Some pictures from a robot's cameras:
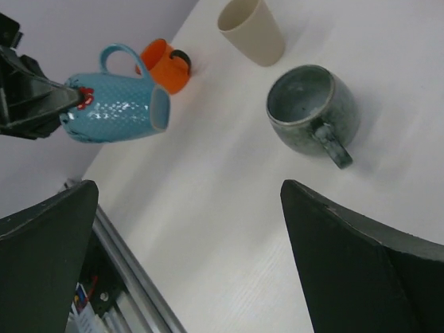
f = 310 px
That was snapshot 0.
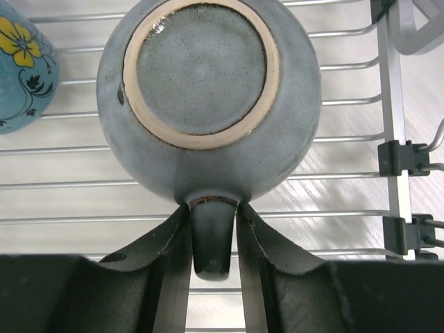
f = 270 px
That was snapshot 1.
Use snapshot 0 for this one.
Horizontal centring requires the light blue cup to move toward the right.
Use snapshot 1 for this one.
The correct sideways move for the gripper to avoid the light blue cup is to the right.
